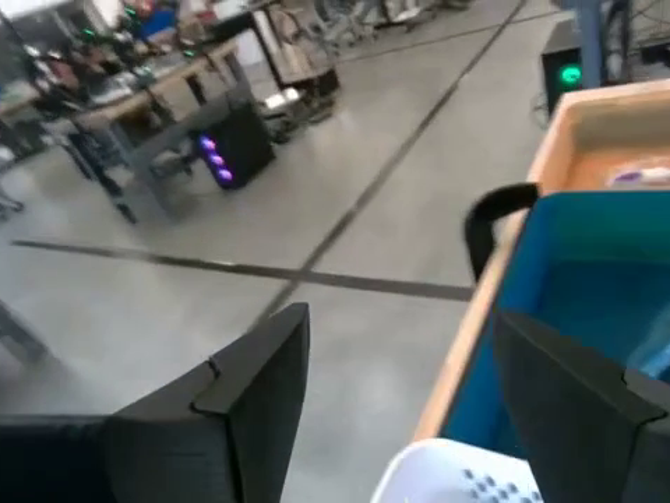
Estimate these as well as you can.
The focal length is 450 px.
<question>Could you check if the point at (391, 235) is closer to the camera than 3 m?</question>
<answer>yes</answer>
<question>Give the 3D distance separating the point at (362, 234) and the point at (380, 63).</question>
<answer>3.18 m</answer>
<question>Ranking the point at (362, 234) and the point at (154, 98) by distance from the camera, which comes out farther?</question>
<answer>the point at (154, 98)</answer>
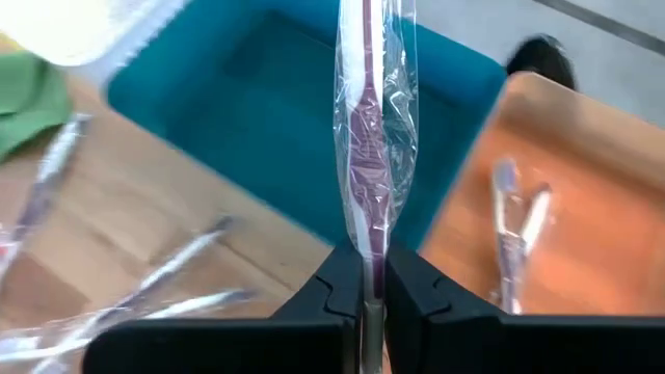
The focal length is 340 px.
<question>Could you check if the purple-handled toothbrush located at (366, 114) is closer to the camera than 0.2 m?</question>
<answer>yes</answer>
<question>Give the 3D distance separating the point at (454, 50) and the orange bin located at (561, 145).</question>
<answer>0.13 m</answer>
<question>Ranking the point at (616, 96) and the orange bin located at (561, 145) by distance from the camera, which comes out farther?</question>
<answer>the point at (616, 96)</answer>
